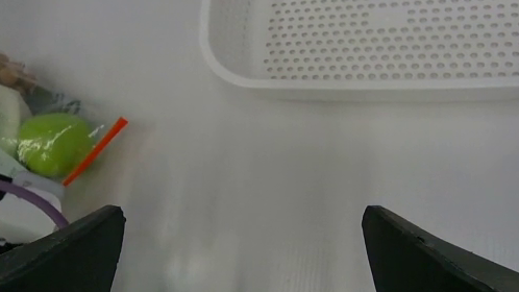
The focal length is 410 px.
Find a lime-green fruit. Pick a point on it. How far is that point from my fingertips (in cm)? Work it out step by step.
Where the fingertips would meet: pixel (241, 213), depth ≈ 14.9 cm
Lime-green fruit: pixel (56, 141), depth ≈ 45.6 cm
Forward = object depth - fingertip depth = 45.6 - 14.9 = 30.7 cm
Right of the fingertips ≈ -21.6 cm
Down from the fingertips ≈ -3.9 cm
Total distance = √(forward² + right² + down²) = √(30.7² + (-21.6)² + (-3.9)²) = 37.7 cm
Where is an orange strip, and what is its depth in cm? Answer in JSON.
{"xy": [121, 123], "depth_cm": 47.8}
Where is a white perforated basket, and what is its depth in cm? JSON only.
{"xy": [431, 2], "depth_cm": 42.8}
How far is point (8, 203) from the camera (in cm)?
33.2
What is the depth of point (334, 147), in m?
0.418
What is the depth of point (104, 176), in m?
0.503
